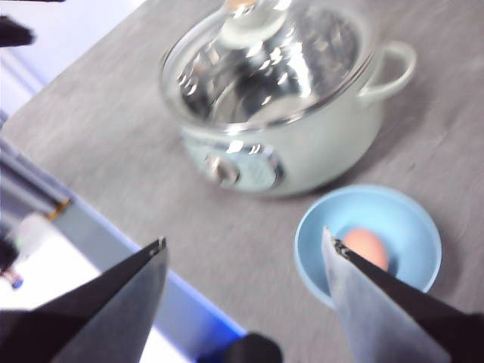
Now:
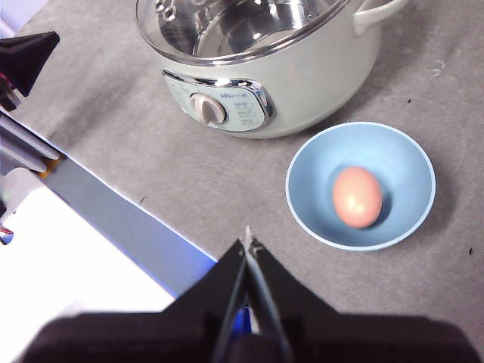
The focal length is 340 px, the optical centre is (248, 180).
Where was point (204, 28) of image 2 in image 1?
[219, 95]
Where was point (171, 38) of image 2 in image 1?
[190, 106]
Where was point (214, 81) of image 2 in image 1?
[229, 145]
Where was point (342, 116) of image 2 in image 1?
[349, 178]
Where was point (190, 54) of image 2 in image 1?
[207, 118]
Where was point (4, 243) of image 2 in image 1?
[14, 287]
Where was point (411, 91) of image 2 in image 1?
[415, 157]
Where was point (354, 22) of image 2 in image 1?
[359, 97]
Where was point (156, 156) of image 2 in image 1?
[169, 209]
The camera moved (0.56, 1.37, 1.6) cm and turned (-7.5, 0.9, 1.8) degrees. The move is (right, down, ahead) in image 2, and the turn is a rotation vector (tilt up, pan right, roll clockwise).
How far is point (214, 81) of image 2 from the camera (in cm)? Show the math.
In image 1: (229, 145)
Lens distortion: small
Corrected for the turn = (229, 145) rotated by (7.5, -0.9, -1.8) degrees = (221, 100)
Disparity in y = 100 - 81 = 19 px
Pixels from centre = 100 - 180 = -80 px
Depth = (focal length * move down - pixels from centre * move ahead) / disparity = (340 * 1.37 - (-80) * 1.6) / 19 = (465.8 - (-128)) / 19 = 593.8 / 19 = 31.3 cm
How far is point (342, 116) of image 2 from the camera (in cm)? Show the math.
In image 1: (349, 178)
Lens distortion: small
Corrected for the turn = (349, 178) rotated by (7.5, -0.9, -1.8) degrees = (343, 130)
Disparity in y = 130 - 116 = 14 px
Pixels from centre = 130 - 180 = -50 px
Depth = (focal length * move down - pixels from centre * move ahead) / disparity = (340 * 1.37 - (-50) * 1.6) / 14 = (465.8 - (-80)) / 14 = 545.8 / 14 = 39.0 cm
